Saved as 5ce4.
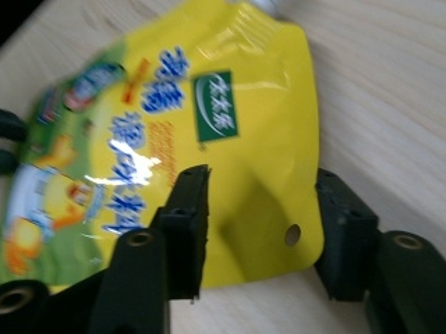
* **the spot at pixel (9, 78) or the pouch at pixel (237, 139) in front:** pouch at pixel (237, 139)
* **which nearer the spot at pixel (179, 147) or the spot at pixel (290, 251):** spot at pixel (290, 251)
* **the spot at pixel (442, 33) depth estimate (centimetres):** 12.2
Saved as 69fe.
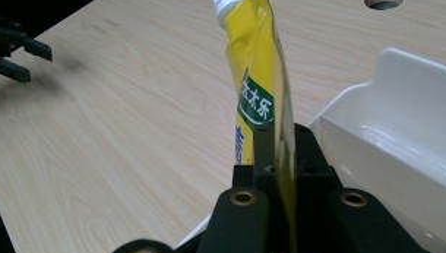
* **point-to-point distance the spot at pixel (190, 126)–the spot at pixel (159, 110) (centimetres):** 5.8
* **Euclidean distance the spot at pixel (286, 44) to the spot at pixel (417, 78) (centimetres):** 21.5
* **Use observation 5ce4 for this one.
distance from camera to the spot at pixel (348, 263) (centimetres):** 7.3
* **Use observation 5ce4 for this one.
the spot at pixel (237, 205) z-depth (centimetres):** 10.4
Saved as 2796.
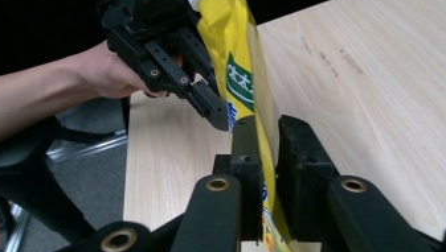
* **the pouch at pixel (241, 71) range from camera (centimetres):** 11.2
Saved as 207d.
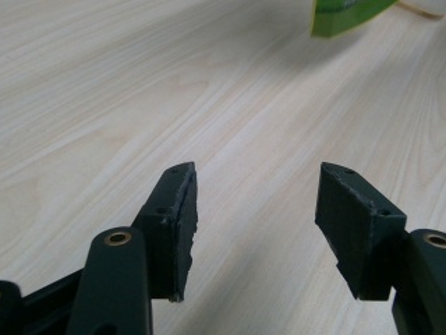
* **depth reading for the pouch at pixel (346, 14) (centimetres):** 24.2
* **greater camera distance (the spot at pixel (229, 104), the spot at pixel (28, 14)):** spot at pixel (28, 14)
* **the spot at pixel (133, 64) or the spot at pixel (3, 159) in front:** spot at pixel (3, 159)
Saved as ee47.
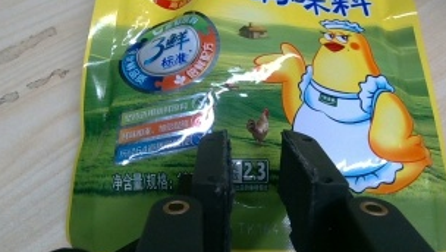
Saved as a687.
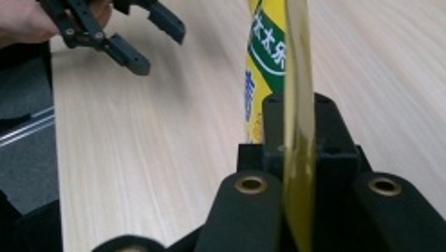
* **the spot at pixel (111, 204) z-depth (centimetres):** 35.3
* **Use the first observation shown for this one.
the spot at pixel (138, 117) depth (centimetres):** 14.8
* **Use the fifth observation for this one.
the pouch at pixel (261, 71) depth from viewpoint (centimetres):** 11.1
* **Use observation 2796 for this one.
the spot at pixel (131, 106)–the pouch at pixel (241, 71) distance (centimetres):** 32.5
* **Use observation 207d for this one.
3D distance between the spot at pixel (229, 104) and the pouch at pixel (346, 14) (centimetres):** 12.5
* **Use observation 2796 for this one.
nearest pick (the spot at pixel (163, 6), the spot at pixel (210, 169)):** spot at pixel (163, 6)
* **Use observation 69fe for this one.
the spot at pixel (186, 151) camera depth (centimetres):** 35.0
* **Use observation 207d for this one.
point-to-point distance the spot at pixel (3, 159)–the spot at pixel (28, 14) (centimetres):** 16.2
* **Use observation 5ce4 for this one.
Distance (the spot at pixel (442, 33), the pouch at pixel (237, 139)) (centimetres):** 9.6
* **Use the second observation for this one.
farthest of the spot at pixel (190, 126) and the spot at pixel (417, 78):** spot at pixel (190, 126)
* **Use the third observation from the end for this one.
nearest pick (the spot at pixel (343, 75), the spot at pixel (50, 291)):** spot at pixel (50, 291)
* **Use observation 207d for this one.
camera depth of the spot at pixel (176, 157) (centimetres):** 18.8
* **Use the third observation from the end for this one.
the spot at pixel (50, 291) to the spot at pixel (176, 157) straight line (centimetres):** 12.9
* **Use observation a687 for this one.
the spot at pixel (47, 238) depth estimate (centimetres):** 46.2
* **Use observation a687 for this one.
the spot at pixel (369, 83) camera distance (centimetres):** 33.7
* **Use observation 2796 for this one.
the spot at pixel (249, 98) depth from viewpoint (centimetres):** 11.1
